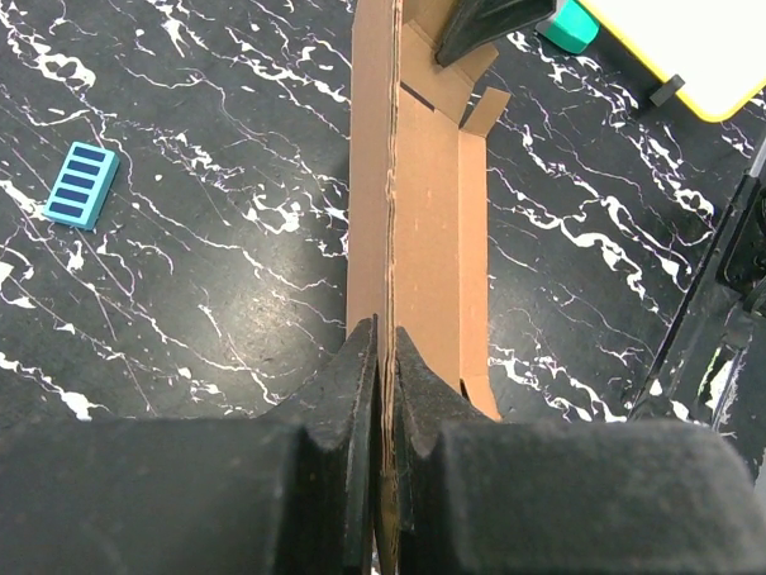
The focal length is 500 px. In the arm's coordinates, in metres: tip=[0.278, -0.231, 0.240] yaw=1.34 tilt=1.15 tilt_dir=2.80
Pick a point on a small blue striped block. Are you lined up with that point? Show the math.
Small blue striped block: at (82, 185)
Going straight down, the gripper lands at: (314, 380)
Offset right in the picture ~ -0.168 m
Offset up in the picture ~ 0.128 m
Picture right, in the arm's axes = (cos(yaw), sin(yaw)) = (cos(1.34), sin(1.34)) = (0.229, 0.973)
Picture up, in the arm's axes = (-sin(yaw), cos(yaw)) = (-0.973, 0.229)
Move = offset right * picture right + offset up * picture up = -0.168 * (0.229, 0.973) + 0.128 * (-0.973, 0.229) = (-0.163, -0.134) m
Target = tip + move = (0.278, -0.231) + (-0.163, -0.134) = (0.115, -0.365) m
Distance to move = sqrt((-0.163)**2 + (-0.134)**2) = 0.211 m
Lined up (within 0.02 m)? 0.211 >= 0.02, so no
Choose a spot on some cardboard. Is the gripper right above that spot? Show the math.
Cardboard: at (417, 207)
Going straight down, the gripper lands at: (314, 380)
Offset right in the picture ~ 0.057 m
Offset up in the picture ~ 0.109 m
Picture right, in the arm's axes = (cos(yaw), sin(yaw)) = (cos(1.34), sin(1.34)) = (0.229, 0.973)
Picture up, in the arm's axes = (-sin(yaw), cos(yaw)) = (-0.973, 0.229)
Move = offset right * picture right + offset up * picture up = 0.057 * (0.229, 0.973) + 0.109 * (-0.973, 0.229) = (-0.093, 0.080) m
Target = tip + move = (0.278, -0.231) + (-0.093, 0.080) = (0.185, -0.151) m
Distance to move = sqrt((-0.093)**2 + 0.080**2) = 0.123 m
Lined up (within 0.02 m)? 0.123 >= 0.02, so no
